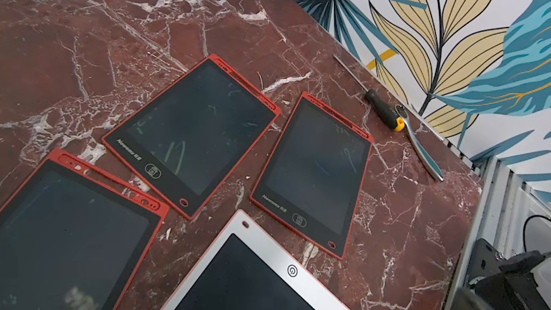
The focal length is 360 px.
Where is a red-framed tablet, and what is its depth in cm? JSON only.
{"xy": [193, 132], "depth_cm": 48.2}
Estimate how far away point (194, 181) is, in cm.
44.3
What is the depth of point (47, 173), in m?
0.384
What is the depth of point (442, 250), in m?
0.537
